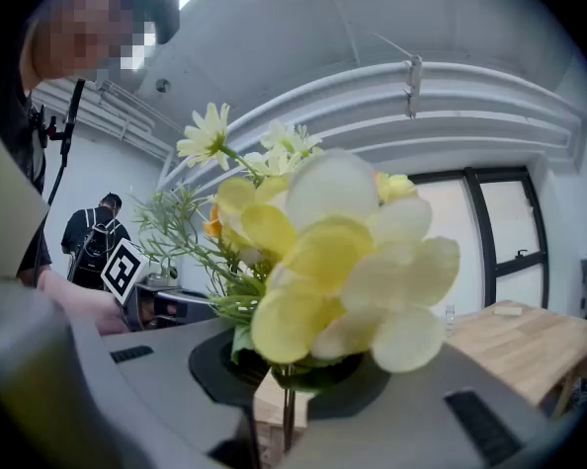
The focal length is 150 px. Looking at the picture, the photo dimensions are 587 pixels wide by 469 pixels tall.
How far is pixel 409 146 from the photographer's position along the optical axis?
0.825 metres

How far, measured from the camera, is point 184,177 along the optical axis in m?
1.436

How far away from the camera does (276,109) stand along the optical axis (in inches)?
28.72

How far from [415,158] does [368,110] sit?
48.0 cm

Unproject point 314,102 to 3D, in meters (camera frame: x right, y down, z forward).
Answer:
(0.124, -0.761, 0.688)

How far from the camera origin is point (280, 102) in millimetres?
688

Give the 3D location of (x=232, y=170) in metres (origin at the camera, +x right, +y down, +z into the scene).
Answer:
(-0.560, -0.596, 1.260)

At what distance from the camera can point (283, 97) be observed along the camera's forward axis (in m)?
0.671

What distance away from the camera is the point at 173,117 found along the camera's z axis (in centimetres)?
143.9

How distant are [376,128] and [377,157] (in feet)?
0.722

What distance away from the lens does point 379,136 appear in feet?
3.048

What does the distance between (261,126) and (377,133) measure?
0.863 metres

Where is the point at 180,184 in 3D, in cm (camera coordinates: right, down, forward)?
(-133.9, -60.2, 146.5)

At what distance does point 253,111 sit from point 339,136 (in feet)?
2.092

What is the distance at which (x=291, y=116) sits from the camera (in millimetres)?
848

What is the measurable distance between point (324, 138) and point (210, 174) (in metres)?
1.087

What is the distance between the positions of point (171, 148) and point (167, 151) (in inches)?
2.85

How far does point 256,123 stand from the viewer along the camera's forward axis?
2.702ft
